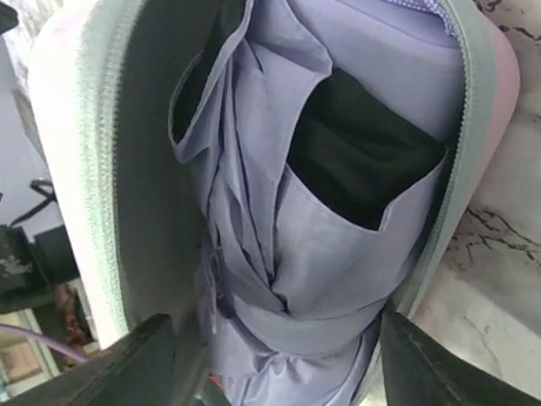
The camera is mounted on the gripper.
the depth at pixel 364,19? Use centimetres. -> 11.8
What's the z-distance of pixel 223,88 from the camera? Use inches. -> 5.4
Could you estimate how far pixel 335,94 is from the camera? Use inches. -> 4.9
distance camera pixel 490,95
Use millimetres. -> 107
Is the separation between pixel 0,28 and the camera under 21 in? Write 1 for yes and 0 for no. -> 1
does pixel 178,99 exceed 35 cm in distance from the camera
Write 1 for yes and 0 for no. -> 0
